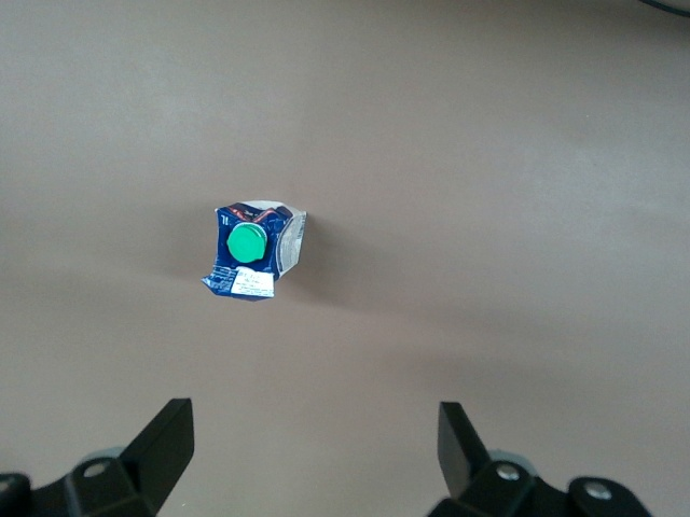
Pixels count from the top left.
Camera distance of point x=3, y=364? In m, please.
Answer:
0.575 m
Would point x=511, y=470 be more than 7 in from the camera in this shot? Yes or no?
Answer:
no
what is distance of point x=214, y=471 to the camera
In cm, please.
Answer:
60.7 cm
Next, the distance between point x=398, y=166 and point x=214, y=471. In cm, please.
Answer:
50.8 cm
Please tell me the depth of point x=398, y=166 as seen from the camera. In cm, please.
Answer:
53.7 cm
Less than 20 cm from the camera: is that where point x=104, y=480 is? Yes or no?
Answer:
yes
